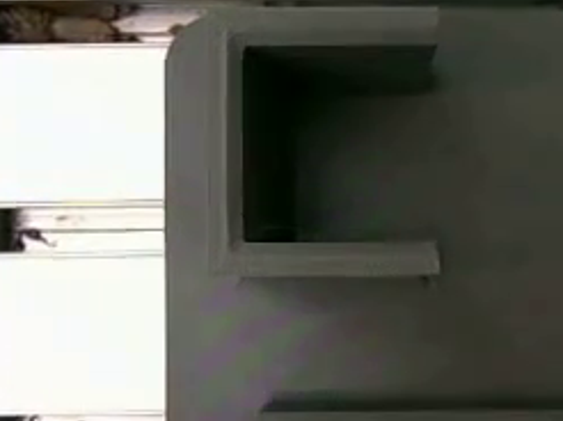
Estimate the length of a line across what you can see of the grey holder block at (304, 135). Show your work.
Real size ≈ 3.8 cm
Endpoints: (302, 11), (307, 276)
Size in pixels = √((307 - 302)² + (276 - 11)²) = 265 px
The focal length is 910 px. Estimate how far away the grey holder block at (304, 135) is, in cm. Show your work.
Distance = focal length × real size / size in pixels = 910 × 3.8 / 265 = 13.0 cm
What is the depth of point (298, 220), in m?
0.165
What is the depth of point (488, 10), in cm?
17.2
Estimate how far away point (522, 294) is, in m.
0.165
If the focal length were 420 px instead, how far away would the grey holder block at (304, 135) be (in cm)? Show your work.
Distance = focal length × real size / size in pixels = 420 × 3.8 / 265 = 6.0 cm
